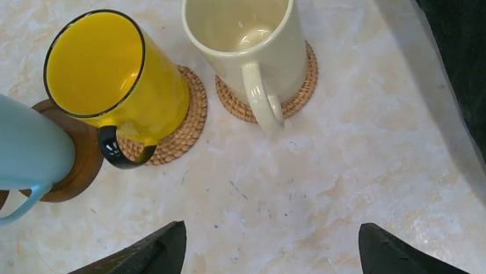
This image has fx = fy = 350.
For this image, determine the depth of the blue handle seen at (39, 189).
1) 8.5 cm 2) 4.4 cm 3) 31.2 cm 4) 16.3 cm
3
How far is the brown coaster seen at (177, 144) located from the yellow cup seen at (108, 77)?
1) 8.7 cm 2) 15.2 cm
1
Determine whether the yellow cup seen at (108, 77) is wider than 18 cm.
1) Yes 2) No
2
